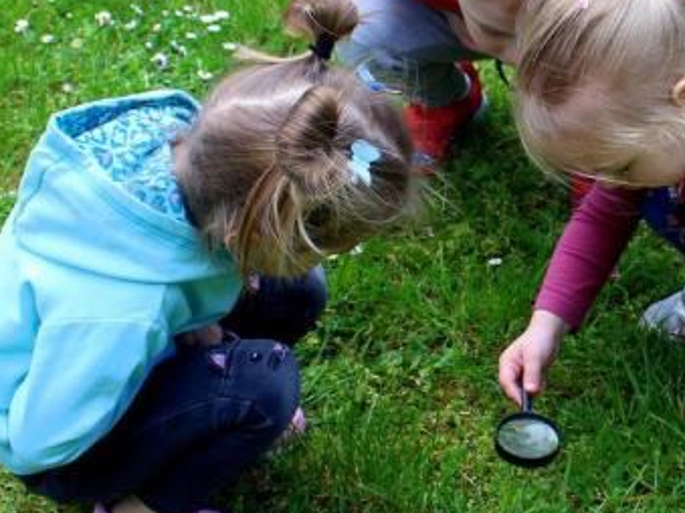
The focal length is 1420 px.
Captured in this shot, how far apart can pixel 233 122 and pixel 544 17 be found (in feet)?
1.65

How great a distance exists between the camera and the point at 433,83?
3310mm

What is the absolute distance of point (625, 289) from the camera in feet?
9.74

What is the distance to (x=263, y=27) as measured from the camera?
3.65m

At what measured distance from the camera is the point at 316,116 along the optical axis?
201cm

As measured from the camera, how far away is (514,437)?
101 inches

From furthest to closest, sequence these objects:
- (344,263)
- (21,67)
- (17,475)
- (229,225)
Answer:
(21,67), (344,263), (17,475), (229,225)

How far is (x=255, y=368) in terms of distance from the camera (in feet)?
7.80

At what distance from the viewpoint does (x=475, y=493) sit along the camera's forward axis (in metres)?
2.65

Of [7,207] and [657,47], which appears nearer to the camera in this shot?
[657,47]

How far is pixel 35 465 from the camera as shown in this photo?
2.25 meters

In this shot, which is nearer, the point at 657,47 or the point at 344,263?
the point at 657,47

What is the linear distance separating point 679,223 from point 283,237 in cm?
88

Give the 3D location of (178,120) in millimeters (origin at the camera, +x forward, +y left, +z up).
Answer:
(2401, 272, 228)

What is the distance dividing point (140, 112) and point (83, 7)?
60.0 inches

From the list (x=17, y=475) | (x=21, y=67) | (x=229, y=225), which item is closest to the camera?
(x=229, y=225)

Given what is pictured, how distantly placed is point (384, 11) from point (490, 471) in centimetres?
113

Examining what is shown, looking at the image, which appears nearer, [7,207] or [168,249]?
[168,249]

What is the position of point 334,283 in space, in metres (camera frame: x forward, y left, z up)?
(3.04, 0.02, -0.06)

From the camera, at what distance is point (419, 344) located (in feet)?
9.66

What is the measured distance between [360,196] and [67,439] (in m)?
0.58

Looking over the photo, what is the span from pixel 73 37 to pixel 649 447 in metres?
1.92

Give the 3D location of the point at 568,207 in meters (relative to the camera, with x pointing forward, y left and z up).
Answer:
(3.19, -0.51, 0.11)
